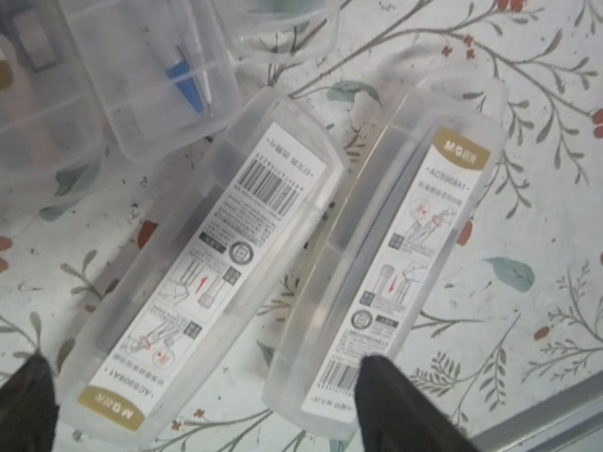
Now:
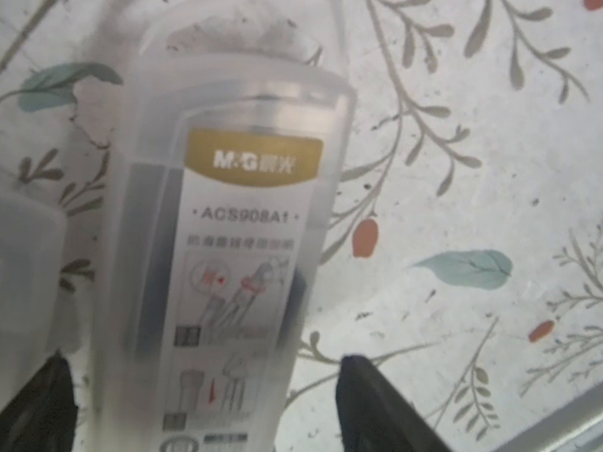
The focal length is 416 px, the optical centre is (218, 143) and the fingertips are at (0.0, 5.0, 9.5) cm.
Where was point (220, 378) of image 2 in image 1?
[400, 276]
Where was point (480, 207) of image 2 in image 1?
[525, 233]
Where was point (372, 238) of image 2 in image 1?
[468, 234]
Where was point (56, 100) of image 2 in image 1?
[345, 98]
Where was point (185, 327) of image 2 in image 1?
[397, 235]
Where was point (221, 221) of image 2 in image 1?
[436, 178]
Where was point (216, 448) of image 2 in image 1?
[379, 327]
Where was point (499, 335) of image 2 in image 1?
[518, 328]
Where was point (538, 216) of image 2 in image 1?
[553, 250]
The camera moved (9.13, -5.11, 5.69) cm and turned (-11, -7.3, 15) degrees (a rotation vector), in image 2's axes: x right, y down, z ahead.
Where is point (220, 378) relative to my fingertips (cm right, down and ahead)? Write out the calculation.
In image 1: (400, 276)
Lens distortion: small
Without the rotation = (400, 276) rotated by (11, 7.3, -15) degrees = (479, 139)
Parallax in x = 479 − 220 = 259 px
Pixels from centre = 479 − 218 = 261 px
Depth = (focal length × move right − pixels from centre × move ahead) ÷ parallax = (416 × 9.13 − 261 × 5.69) ÷ 259 = (3798.08 − 1485.09) ÷ 259 = 2312.99 ÷ 259 = 8.9 cm
Right of the camera ≈ 0.1 cm
Down from the camera ≈ 4.7 cm
Offset = (right, down, depth) − fingertips = (0.1, 4.7, 8.9) − (0.0, 5.0, 9.5) = (0.1, -0.3, -0.6) cm
Is that point where the fingertips would close? yes
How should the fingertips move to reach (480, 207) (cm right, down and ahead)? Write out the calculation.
In image 1: (525, 233)
Lens distortion: small
Without the rotation = (525, 233) rotated by (11, 7.3, -15) degrees = (618, 60)
Parallax in y = 60 − 207 = -147 px
Pixels from centre = 60 − 143 = -83 px
Depth = (focal length × move down − pixels from centre × move ahead) ÷ parallax = (416 × (-5.11) − (-83) × 5.69) ÷ (-147) = (-2125.76 − (-472.27)) ÷ (-147) = -1653.49 ÷ (-147) = 11.2 cm
Right of the camera = (x − centre x) × depth ÷ focal length = (480 − 218) × 11.2 ÷ 416 = 7.1 cm
Down from the camera = (y − centre y) × depth ÷ focal length = (207 − 143) × 11.2 ÷ 416 = 1.7 cm
Offset = (right, down, depth) − fingertips = (7.1, 1.7, 11.2) − (0.0, 5.0, 9.5) = (7.1, -3.3, 1.7) cm
Is that point where the fingertips would close? no
